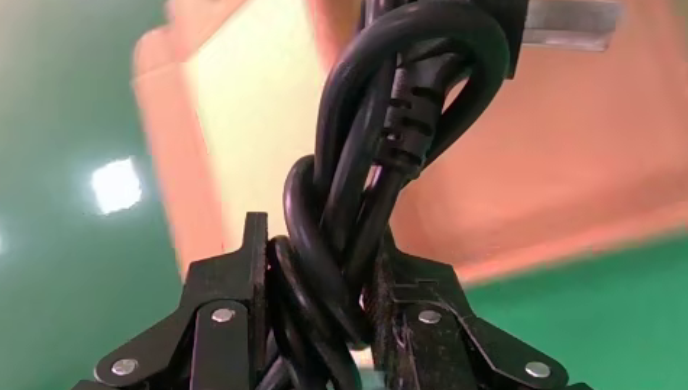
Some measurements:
[request] Point to the box, then give the depth in inches.
[reply] (593, 154), 15.4 inches
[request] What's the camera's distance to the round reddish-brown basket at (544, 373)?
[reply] No round reddish-brown basket in view.
